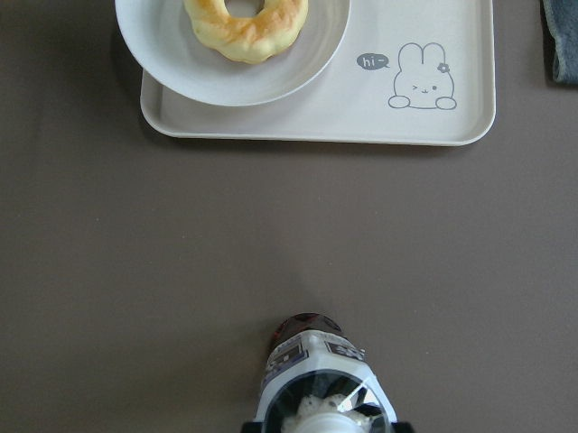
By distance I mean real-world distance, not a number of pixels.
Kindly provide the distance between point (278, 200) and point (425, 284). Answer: 14.4 cm
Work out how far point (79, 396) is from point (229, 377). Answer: 12.6 cm
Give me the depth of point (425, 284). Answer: 35.2 cm
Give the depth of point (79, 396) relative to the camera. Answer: 34.6 cm
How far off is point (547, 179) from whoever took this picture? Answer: 36.1 cm
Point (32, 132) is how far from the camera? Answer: 37.7 cm
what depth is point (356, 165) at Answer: 36.7 cm
